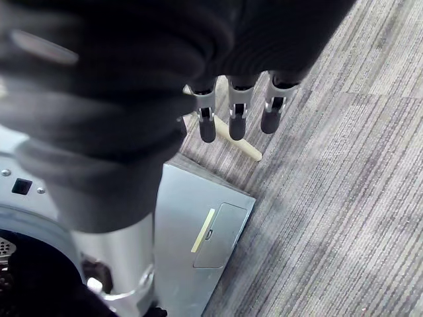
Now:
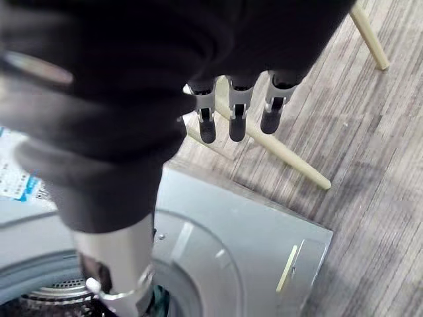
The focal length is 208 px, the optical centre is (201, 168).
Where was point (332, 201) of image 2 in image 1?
[261, 171]
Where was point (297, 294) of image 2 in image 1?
[216, 256]
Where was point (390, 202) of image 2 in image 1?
[306, 172]
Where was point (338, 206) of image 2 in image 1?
[265, 176]
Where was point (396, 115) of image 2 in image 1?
[323, 91]
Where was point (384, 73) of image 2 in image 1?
hidden
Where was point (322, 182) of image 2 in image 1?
[255, 154]
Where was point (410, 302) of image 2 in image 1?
[311, 262]
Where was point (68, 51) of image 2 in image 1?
on the gripper
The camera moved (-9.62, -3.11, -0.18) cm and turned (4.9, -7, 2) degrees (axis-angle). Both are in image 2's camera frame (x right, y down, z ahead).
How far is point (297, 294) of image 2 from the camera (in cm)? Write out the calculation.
Same point in image 1: (216, 256)
Lens distortion: small
With the camera's turn undone = (216, 256) rotated by (-4.9, 7, -2) degrees = (247, 279)
Disparity in x = 247 - 297 = -50 px
Pixels from centre = 247 - 201 = 46 px
Depth = (focal length × move right - pixels from centre × move ahead) / disparity = (208 × (-9.62) - 46 × (-0.18)) / (-50) = (-2000.96 - (-8.28)) / (-50) = -1992.68 / (-50) = 39.9 cm
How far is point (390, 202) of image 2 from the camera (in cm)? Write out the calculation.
Same point in image 1: (306, 172)
Lens distortion: small
With the camera's turn undone = (306, 172) rotated by (-4.9, 7, -2) degrees = (341, 186)
Disparity in x = 341 - 390 = -49 px
Pixels from centre = 341 - 201 = 140 px
Depth = (focal length × move right - pixels from centre × move ahead) / disparity = (208 × (-9.62) - 140 × (-0.18)) / (-49) = (-2000.96 - (-25.2)) / (-49) = -1975.76 / (-49) = 40.3 cm
